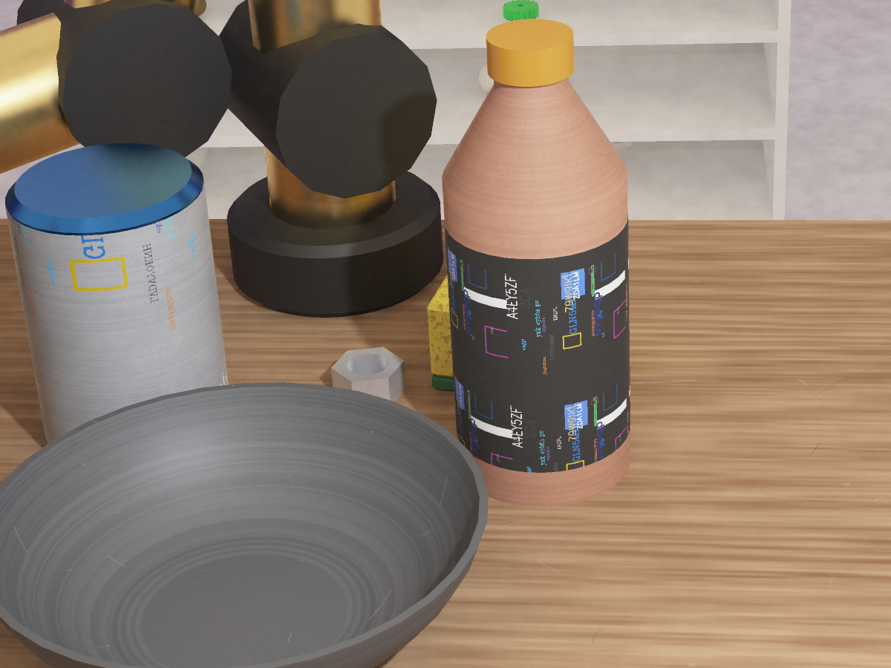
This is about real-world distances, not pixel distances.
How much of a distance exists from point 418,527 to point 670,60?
7.327ft

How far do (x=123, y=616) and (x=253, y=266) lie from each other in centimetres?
22.9

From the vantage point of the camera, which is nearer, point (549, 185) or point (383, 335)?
point (549, 185)

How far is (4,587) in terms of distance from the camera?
67.6 cm

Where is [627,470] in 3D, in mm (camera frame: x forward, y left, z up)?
(777, -68, -51)

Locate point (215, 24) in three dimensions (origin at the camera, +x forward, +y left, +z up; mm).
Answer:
(2720, 303, 408)

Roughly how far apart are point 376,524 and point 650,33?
1.952 m

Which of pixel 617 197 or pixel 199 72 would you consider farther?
pixel 199 72

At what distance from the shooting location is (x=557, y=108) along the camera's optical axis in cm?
70.4

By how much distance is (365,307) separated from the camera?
2.924 feet

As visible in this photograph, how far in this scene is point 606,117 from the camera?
2.720 meters

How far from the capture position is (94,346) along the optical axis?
0.761 metres

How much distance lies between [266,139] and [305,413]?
0.520 feet

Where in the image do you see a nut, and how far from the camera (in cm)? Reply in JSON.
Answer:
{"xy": [370, 372], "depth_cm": 84.3}

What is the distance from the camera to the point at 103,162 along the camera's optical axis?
782 mm

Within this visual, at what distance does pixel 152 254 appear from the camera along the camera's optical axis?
74.9 cm

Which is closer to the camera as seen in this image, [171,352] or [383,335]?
[171,352]

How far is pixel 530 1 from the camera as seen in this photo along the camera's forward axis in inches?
107.72

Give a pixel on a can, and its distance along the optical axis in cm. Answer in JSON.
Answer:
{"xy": [115, 280], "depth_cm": 74.8}
